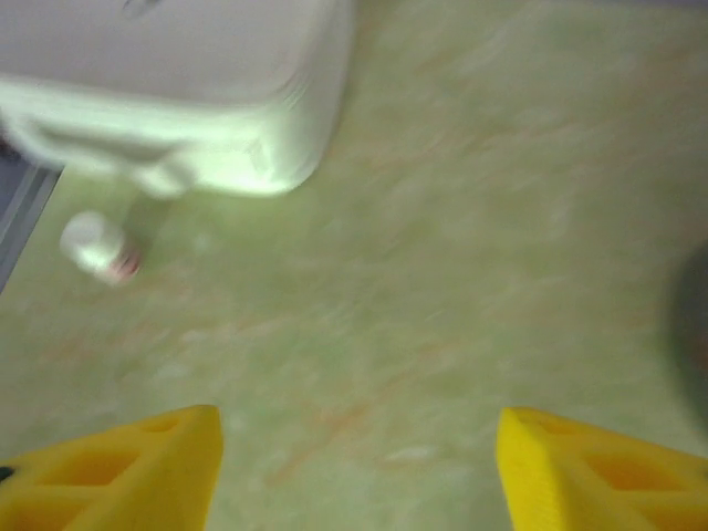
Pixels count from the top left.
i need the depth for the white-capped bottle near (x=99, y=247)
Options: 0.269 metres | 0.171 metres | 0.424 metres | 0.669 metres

0.269 metres

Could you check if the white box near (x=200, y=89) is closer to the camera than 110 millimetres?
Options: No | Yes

No

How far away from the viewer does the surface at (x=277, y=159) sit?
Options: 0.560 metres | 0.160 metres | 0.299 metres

0.299 metres

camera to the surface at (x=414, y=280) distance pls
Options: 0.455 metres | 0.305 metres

0.305 metres

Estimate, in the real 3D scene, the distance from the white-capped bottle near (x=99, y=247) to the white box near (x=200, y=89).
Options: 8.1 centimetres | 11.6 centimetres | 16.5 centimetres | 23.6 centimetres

11.6 centimetres

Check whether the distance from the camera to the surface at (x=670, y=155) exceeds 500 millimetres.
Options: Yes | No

No

